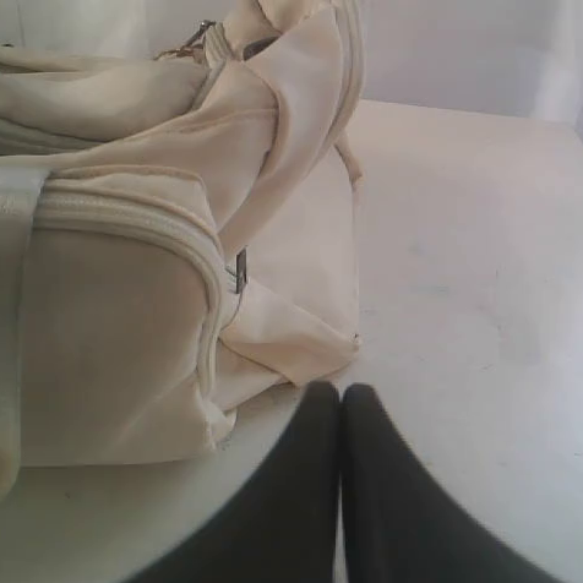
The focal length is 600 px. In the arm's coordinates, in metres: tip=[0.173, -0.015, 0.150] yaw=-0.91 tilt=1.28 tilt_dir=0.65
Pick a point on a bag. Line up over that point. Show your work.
Bag: at (120, 189)
Spot straight below the gripper: below the image
Error right in the image ~ -0.060 m
Error up in the image ~ 0.069 m
Image right, in the arm's axes = (cos(yaw), sin(yaw)) = (cos(-0.91), sin(-0.91)) = (0.614, -0.790)
Image up, in the arm's axes = (-sin(yaw), cos(yaw)) = (0.790, 0.614)
Move = error right * image right + error up * image up = -0.060 * (0.614, -0.790) + 0.069 * (0.790, 0.614) = (0.018, 0.090) m
Goal = tip + move = (0.173, -0.015) + (0.018, 0.090) = (0.191, 0.075) m
Length of the move = sqrt(0.018**2 + 0.090**2) = 0.092 m
Lined up already (within 0.02 m)? 0.092 >= 0.02, so no
